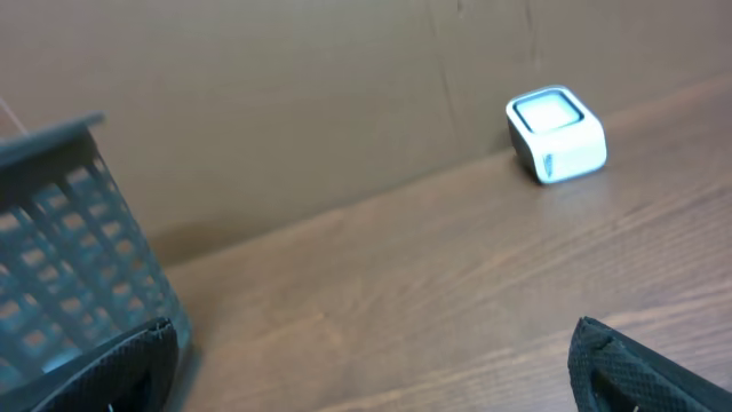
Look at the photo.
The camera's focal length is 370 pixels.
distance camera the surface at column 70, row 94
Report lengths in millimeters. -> 576 mm.
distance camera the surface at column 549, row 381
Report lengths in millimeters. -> 274 mm.
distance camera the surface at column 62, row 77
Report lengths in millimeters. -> 565 mm.
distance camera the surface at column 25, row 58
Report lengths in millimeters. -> 552 mm.
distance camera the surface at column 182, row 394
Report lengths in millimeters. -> 390 mm.
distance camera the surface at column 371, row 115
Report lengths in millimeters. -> 607 mm.
